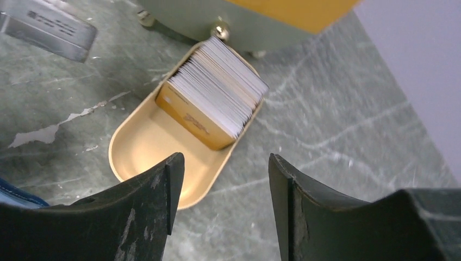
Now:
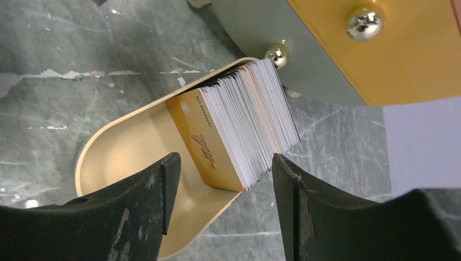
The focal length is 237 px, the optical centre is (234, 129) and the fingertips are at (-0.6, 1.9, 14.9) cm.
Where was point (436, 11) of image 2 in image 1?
out of view
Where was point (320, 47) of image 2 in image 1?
[245, 9]
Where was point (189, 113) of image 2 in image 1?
[172, 102]
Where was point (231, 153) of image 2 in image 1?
[212, 117]
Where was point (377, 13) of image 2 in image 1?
out of view
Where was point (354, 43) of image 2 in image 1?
out of view
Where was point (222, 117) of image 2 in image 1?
[193, 93]
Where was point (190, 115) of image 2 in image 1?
[173, 103]
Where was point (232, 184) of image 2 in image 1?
[225, 139]
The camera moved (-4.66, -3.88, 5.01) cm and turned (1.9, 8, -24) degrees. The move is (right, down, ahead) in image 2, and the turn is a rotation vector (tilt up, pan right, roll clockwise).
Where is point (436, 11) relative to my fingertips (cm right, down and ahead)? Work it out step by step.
Match in image 1: out of view, so can't triangulate
Depth ≈ 13.6 cm
Right of the camera = (x − centre x) × depth ÷ focal length = (436 − 234) × 13.6 ÷ 237 = 11.6 cm
Down from the camera = (y − centre y) × depth ÷ focal length = (11 − 129) × 13.6 ÷ 237 = -6.8 cm
From the fingertips = (right, down, depth) − fingertips = (11.6, -6.8, 13.6) − (-0.6, 1.9, 14.9) = (12.2, -8.7, -1.3) cm
If I closed now, would that point be between the fingertips? no
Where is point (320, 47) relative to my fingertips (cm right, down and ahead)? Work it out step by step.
Match in image 1: (245, 9)
Lens distortion: small
With the camera's turn undone = (245, 9) rotated by (-1.9, -8, 24) degrees = (258, 27)
Parallax in x = 258 − 320 = -62 px
Pixels from centre = 258 − 234 = 24 px
Depth = (focal length × move right − pixels from centre × move ahead) ÷ parallax = (237 × (-4.66) − 24 × 5.01) ÷ (-62) = (-1104.42 − 120.24) ÷ (-62) = -1224.66 ÷ (-62) = 19.8 cm
Right of the camera = (x − centre x) × depth ÷ focal length = (320 − 234) × 19.8 ÷ 237 = 7.2 cm
Down from the camera = (y − centre y) × depth ÷ focal length = (47 − 129) × 19.8 ÷ 237 = -6.9 cm
From the fingertips = (right, down, depth) − fingertips = (7.2, -6.9, 19.8) − (-0.6, 1.9, 14.9) = (7.8, -8.8, 4.9) cm
If I closed now, would that point be between the fingertips? no
